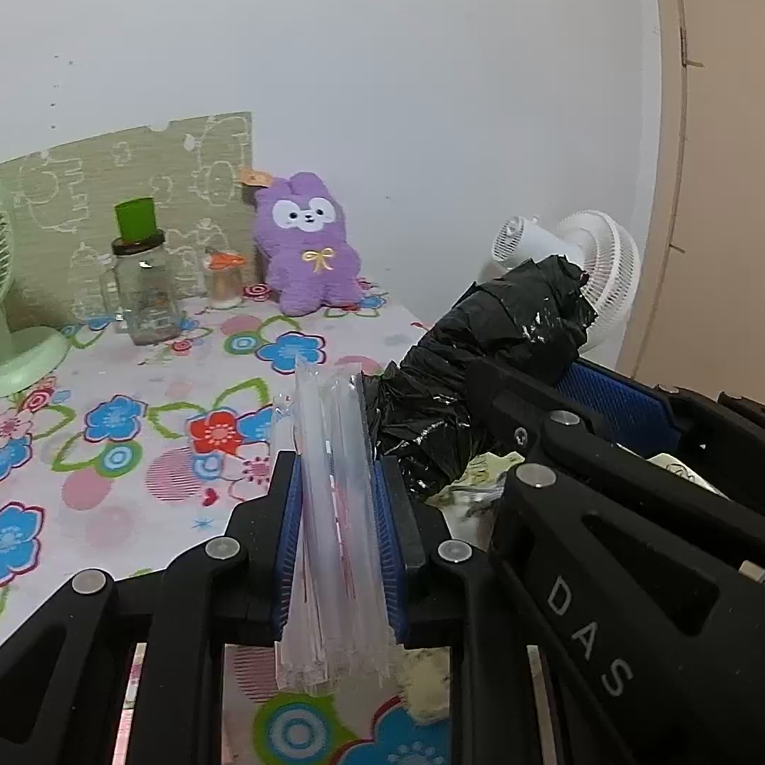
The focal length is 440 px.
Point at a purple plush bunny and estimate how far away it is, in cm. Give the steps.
Position in the image: (314, 268)
Edge pixels: (265, 253), (345, 233)
Span in the image = √((345 - 265)² + (253 - 233)²) = 82 px
Real span ≈ 11.8 cm
Depth = focal length × real span / span in the image = 440 × 11.8 / 82 = 63.3 cm
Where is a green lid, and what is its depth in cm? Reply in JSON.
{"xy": [136, 216], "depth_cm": 48.8}
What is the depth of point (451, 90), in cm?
66.7
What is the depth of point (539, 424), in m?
0.09
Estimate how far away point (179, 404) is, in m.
0.45
